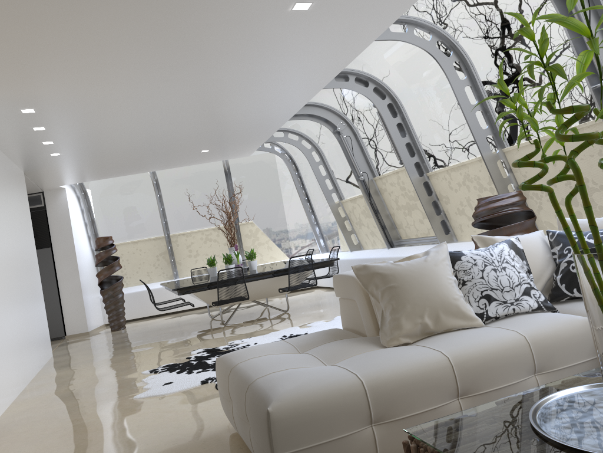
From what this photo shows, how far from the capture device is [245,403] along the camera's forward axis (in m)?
2.59

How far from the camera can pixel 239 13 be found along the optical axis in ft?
13.0

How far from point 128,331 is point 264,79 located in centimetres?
603

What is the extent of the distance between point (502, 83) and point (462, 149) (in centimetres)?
498

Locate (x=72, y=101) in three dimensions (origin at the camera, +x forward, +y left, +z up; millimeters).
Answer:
(5318, 2336, 1268)

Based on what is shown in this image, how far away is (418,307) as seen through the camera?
9.38 feet

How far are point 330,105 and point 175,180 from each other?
4448 millimetres

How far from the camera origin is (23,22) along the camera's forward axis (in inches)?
140

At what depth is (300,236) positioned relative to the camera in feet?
39.4

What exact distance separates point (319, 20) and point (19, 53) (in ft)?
7.82

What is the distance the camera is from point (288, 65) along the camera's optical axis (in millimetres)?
5356

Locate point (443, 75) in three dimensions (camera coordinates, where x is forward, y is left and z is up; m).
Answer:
(6.16, -1.68, 1.78)

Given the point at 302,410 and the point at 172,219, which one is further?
the point at 172,219

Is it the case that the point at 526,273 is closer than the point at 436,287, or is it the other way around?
the point at 436,287

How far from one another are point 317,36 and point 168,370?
3652 mm

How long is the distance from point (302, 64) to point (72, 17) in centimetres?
240

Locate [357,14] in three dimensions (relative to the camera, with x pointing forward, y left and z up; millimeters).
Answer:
(4373, -466, 1773)

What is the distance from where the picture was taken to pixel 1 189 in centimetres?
638

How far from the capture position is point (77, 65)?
443 cm

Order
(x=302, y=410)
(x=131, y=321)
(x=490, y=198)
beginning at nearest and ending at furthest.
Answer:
(x=302, y=410)
(x=490, y=198)
(x=131, y=321)

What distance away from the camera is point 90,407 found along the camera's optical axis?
4518mm

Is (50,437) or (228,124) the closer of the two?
(50,437)

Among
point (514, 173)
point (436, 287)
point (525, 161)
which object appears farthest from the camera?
point (514, 173)
